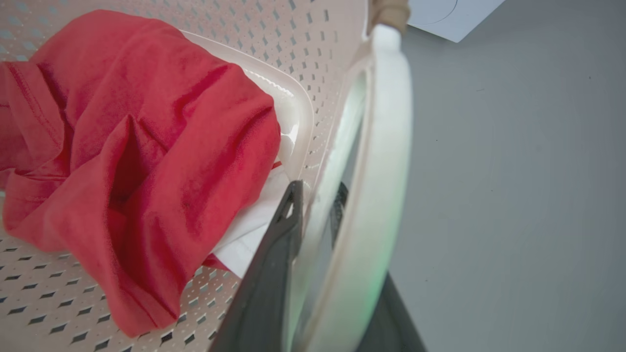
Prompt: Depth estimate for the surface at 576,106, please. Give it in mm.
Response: Around 480 mm.

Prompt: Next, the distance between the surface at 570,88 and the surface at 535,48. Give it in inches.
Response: About 4.5 in apart.

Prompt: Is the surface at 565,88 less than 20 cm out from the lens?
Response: no

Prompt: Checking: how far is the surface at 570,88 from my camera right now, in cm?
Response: Somewhere near 48.4 cm.

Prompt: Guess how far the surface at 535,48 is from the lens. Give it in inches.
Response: The surface at 535,48 sits about 19.3 in away.

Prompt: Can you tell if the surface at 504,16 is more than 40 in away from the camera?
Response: no

